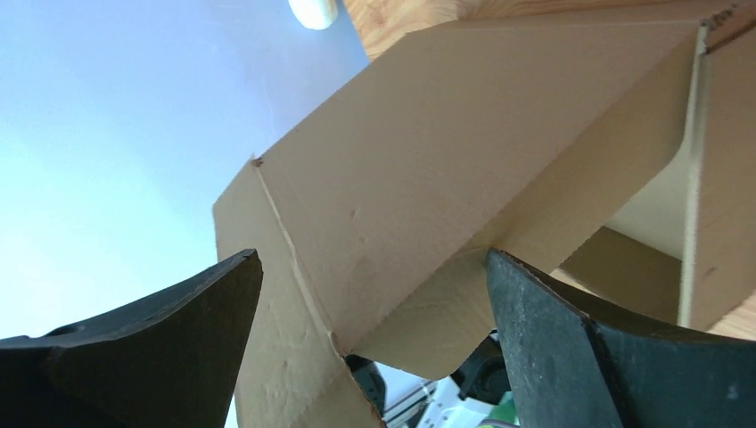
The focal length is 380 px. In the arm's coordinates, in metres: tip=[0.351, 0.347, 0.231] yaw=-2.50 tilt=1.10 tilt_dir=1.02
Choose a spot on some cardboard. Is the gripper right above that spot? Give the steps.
Cardboard: at (487, 143)
Where the gripper would land: (399, 236)
Gap right in the picture: about -0.017 m, ignoring height (the point only appears right of the landing spot because of the viewpoint)
Gap up in the picture: about 0.004 m
Picture right, in the arm's axes = (cos(yaw), sin(yaw)) = (cos(-2.50), sin(-2.50)) = (-0.801, -0.598)
Picture up, in the arm's axes = (-sin(yaw), cos(yaw)) = (0.598, -0.801)
Move = gap right * picture right + gap up * picture up = -0.017 * (-0.801, -0.598) + 0.004 * (0.598, -0.801) = (0.016, 0.007) m
Goal = tip + move = (0.351, 0.347) + (0.016, 0.007) = (0.367, 0.354) m
Length of the move = sqrt(0.016^2 + 0.007^2) = 0.017 m
Lined up (within 0.02 m)? 0.017 < 0.02, so yes
